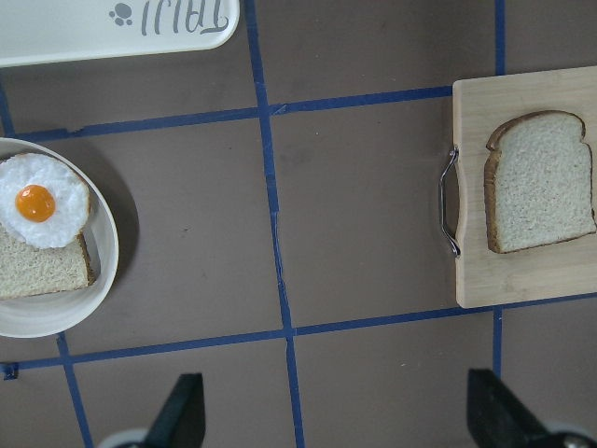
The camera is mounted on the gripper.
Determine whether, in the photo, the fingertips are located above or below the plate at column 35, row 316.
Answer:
Below
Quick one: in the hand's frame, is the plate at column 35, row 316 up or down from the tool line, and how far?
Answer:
Down by 70 millimetres
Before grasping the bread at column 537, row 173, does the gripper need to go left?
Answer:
No
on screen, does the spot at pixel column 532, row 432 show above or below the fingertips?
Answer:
Below
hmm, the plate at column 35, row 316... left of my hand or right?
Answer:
Left
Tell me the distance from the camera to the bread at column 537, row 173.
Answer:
429 millimetres
